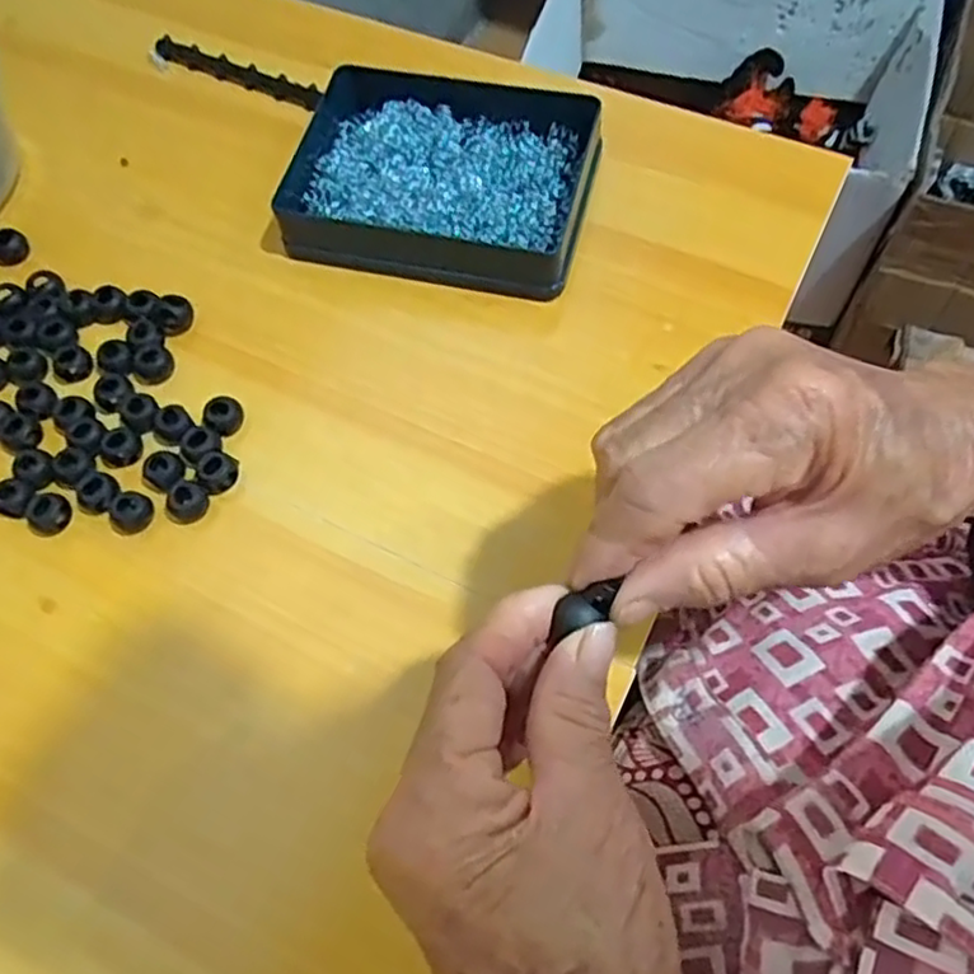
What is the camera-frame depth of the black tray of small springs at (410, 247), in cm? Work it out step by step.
Edges: (290, 161), (584, 213)
True span parallel to the image plane: about 15.4 cm
Apparent span = sqrt((584 - 290)^2 + (213 - 161)^2) = 299 px
Focal length: about 800 px
Depth = focal length * true span / apparent span = 800 * 15.4 / 299 = 41.2 cm
